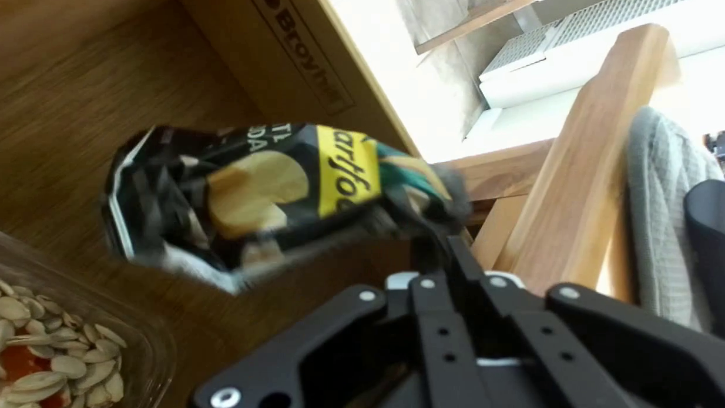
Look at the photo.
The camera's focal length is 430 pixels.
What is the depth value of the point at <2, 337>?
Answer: Approximately 20.1 centimetres
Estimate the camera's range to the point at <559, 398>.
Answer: Approximately 7.9 centimetres
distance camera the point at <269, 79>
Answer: Approximately 32.7 centimetres
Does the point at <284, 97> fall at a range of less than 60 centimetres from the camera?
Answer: Yes
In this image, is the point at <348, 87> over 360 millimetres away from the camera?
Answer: No
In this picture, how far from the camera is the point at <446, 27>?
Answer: Approximately 177.7 centimetres
